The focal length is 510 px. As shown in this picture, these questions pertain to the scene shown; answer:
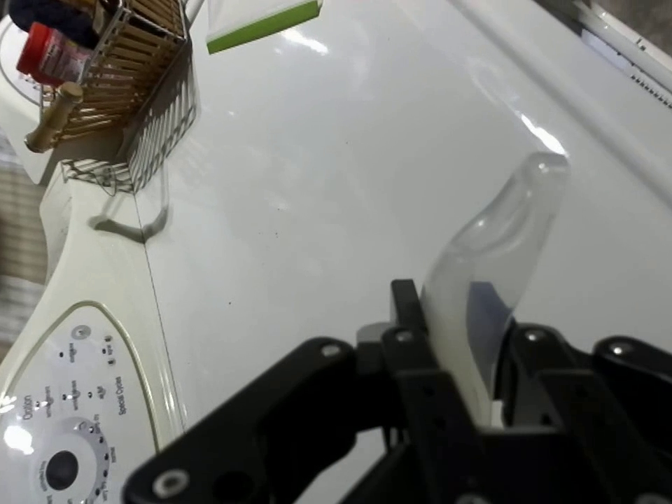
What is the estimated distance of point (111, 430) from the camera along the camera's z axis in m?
0.49

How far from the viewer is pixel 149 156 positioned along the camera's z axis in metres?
0.70

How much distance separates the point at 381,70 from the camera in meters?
0.39

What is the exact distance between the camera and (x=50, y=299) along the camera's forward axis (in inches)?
22.71

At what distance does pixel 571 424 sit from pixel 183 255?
538mm

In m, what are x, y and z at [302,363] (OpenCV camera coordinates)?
(-0.007, 0.025, 0.115)

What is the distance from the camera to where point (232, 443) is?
0.09 metres

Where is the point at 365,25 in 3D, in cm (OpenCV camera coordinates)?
(2.4, -18.0, 40.9)

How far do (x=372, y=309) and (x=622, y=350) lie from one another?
241 millimetres

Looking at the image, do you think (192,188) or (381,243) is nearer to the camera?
(381,243)

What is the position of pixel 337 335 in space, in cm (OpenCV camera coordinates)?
(0.1, 6.2, 37.7)

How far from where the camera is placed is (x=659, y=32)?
1154 millimetres

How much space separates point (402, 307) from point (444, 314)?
2.1 cm

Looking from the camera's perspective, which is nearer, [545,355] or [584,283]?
[545,355]

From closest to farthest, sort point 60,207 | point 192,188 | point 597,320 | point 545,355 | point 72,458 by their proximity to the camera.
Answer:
point 545,355 < point 597,320 < point 72,458 < point 192,188 < point 60,207

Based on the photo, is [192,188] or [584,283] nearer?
[584,283]

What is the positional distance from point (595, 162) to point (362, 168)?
169mm

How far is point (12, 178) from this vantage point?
3.628 ft

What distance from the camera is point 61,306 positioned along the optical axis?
0.57m

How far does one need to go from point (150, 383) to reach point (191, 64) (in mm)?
383

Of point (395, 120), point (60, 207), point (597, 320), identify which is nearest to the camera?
point (597, 320)

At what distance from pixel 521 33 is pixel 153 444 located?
1.528 feet

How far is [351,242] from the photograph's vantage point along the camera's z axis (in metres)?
0.38
